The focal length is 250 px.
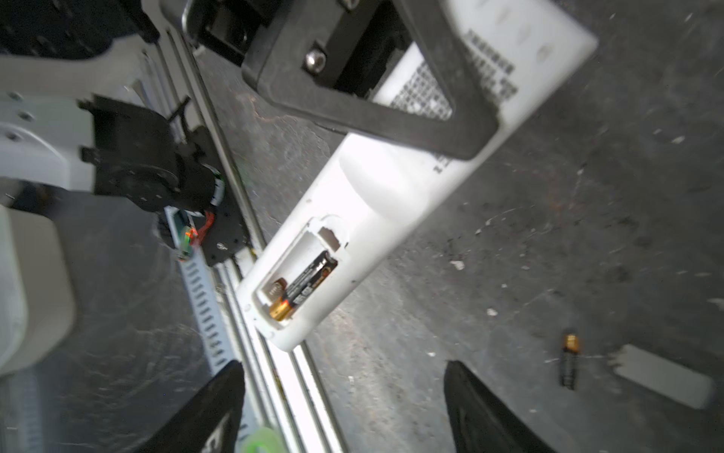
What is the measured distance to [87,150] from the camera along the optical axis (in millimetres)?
216

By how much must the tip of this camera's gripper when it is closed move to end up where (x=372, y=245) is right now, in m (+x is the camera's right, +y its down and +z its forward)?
(0.013, -0.043, 0.018)

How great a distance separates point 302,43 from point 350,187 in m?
0.05

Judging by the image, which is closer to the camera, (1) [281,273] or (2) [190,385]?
(1) [281,273]

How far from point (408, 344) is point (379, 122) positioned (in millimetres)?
240

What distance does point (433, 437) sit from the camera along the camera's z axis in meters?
0.25

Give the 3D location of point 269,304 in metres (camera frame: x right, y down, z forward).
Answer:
(-0.042, 0.040, 0.140)

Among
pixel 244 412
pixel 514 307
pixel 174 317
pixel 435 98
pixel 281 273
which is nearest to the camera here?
pixel 435 98

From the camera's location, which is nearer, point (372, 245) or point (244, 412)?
point (372, 245)

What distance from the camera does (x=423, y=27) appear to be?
80mm

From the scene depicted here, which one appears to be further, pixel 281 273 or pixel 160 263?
pixel 160 263

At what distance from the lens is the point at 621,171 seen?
0.24 meters

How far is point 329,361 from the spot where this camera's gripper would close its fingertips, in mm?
217

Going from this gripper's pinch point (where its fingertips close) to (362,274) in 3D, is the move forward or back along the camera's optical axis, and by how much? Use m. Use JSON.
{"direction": "forward", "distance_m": 0.024}

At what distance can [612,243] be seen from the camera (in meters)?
0.23

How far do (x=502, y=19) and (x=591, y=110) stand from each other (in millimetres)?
262

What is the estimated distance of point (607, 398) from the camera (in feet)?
0.71

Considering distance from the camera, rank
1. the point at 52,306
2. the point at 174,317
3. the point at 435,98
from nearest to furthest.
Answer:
the point at 435,98 < the point at 174,317 < the point at 52,306

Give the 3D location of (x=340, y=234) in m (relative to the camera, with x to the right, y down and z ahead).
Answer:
(-0.003, 0.003, 0.116)

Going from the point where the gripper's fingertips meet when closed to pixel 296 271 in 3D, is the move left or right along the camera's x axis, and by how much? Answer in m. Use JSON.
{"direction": "left", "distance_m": 0.026}

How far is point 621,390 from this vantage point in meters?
0.22

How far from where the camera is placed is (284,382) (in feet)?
0.98

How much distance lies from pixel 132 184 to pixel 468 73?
293mm

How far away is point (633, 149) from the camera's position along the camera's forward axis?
0.24m

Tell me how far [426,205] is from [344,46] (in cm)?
6.3

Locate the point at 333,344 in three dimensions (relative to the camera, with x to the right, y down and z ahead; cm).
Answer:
(-1.5, 12.6, 29.1)

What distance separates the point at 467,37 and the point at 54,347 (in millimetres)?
659
